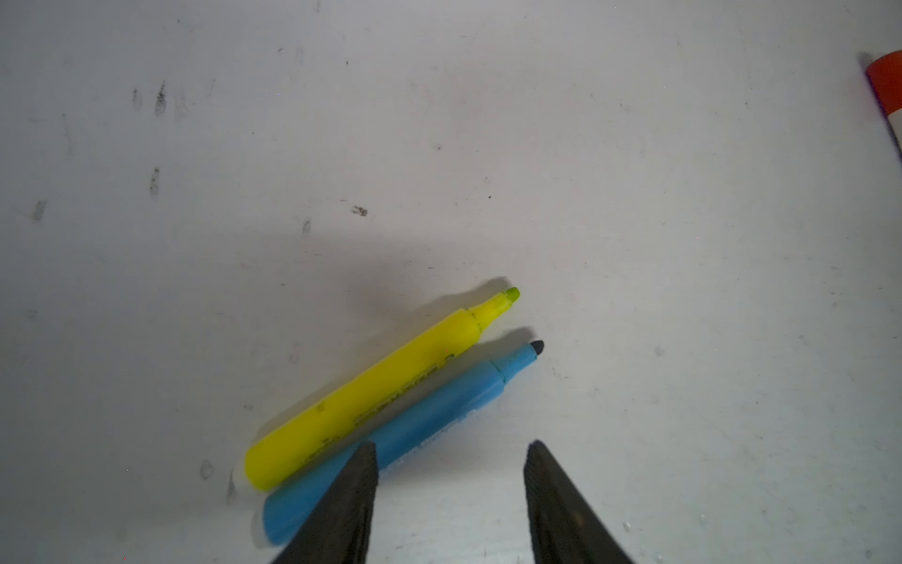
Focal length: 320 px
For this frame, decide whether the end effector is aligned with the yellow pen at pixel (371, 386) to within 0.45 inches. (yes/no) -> No
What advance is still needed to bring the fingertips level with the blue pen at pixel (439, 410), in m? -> 0.027 metres
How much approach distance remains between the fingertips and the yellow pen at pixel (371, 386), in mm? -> 29 millimetres
